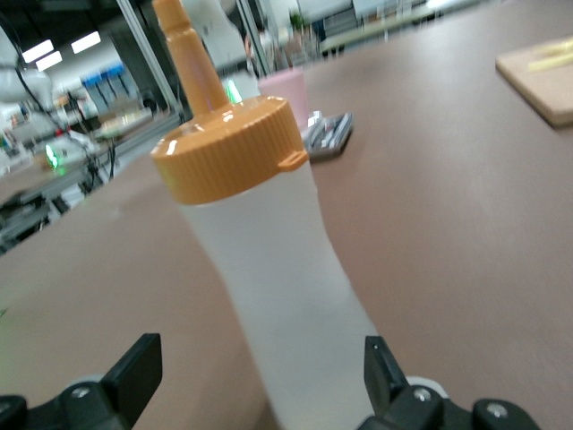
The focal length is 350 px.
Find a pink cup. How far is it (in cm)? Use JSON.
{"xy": [285, 84], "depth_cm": 53.1}
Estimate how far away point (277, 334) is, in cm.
13.5
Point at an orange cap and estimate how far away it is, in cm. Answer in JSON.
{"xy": [234, 147], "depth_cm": 9.8}
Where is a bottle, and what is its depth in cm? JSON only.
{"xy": [234, 166], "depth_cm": 10.0}
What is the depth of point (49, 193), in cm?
134.6
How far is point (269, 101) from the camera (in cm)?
11.0
